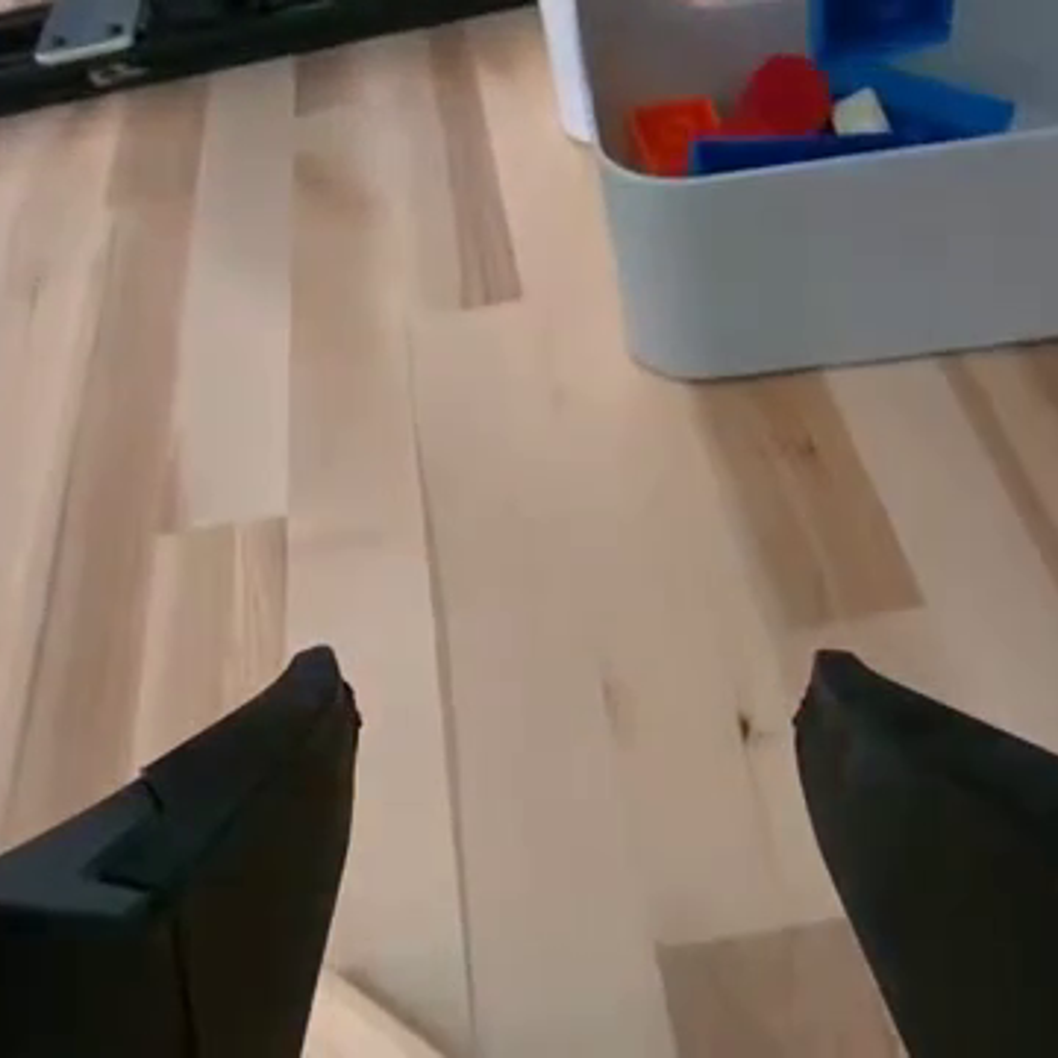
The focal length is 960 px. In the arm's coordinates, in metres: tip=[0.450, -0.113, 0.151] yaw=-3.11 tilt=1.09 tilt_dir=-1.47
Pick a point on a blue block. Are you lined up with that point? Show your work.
Blue block: pixel (936, 113)
Where the gripper would land if it went straight down: (623, 1029)
Error right in the picture ≈ 0.134 m
Error up in the picture ≈ 0.262 m
Picture right, in the arm's axes = (cos(yaw), sin(yaw)) = (cos(-3.11), sin(-3.11)) = (-1.000, -0.032)
Picture up, in the arm's axes = (-sin(yaw), cos(yaw)) = (0.032, -1.000)
Move = error right · picture right + error up · picture up = 0.134 · (-1.000, -0.032) + 0.262 · (0.032, -1.000) = (-0.126, -0.266) m
Goal = tip + move = (0.450, -0.113) + (-0.126, -0.266) = (0.324, -0.379) m
Distance to move = √((-0.126)² + (-0.266)²) = 0.294 m
Lined up (within 0.02 m)? 0.294 ≥ 0.02, so no
